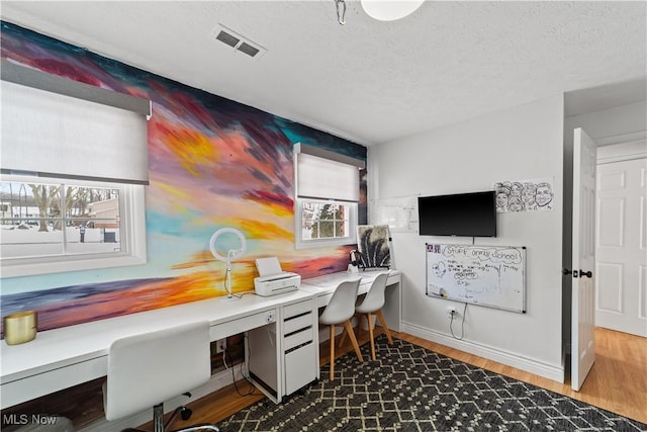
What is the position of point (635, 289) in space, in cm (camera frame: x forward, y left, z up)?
(303, -350, -83)

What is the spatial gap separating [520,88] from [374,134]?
141 centimetres

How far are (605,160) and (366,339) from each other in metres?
3.27

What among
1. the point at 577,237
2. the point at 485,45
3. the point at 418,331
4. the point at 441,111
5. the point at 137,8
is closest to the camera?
the point at 137,8

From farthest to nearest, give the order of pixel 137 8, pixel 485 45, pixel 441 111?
pixel 441 111, pixel 485 45, pixel 137 8

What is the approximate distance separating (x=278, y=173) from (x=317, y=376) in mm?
1834

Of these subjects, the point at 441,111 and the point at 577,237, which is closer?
the point at 577,237

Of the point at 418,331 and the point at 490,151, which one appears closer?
the point at 490,151

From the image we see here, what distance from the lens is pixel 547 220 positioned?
230 centimetres

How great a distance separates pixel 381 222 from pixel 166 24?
2.81 metres

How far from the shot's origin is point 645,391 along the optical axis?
205cm

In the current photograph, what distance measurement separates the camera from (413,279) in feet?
10.4

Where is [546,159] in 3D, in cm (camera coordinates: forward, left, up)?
(230, -190, 48)

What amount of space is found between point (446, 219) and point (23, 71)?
3258mm

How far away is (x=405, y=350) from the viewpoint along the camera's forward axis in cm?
278

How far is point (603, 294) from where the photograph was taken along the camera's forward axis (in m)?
3.27

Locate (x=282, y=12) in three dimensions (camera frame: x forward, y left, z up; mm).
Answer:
(1371, 208, 1032)

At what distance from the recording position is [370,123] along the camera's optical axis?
2865mm

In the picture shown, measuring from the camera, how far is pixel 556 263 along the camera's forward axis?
227 cm

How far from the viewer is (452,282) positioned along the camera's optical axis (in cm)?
283

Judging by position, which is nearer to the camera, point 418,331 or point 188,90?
point 188,90

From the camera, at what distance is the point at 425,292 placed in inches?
121

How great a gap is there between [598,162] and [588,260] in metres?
1.45
